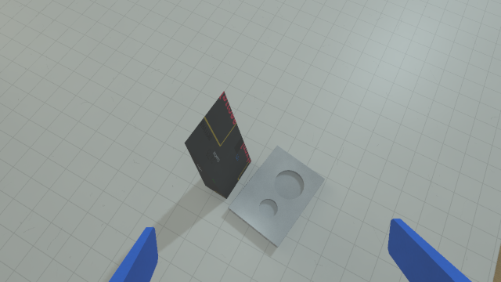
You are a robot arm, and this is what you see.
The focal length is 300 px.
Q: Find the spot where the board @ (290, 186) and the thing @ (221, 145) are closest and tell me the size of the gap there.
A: 0.3 in
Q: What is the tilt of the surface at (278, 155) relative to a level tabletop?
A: 0 degrees
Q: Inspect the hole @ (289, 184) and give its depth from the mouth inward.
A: 0.2 in
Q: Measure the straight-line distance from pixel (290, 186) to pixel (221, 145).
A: 4.1 in
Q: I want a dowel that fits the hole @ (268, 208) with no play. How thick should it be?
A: 0.8 in
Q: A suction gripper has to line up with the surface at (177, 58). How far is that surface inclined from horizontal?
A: 0 degrees
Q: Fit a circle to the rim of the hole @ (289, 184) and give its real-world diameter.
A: 1.3 in
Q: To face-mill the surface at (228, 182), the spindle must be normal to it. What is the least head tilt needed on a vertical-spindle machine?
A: 77 degrees
